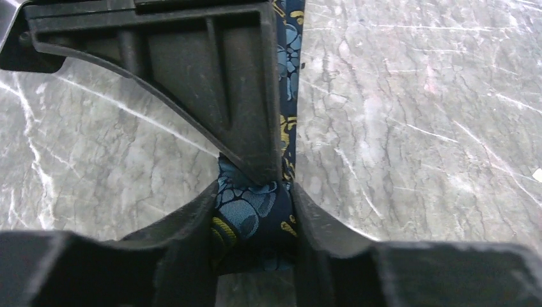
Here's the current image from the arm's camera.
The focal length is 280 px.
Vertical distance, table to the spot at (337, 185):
0 inches
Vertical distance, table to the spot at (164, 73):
2 inches
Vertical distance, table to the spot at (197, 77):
2 inches
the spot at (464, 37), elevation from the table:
0 inches
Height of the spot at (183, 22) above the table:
3 inches
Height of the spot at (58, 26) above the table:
3 inches
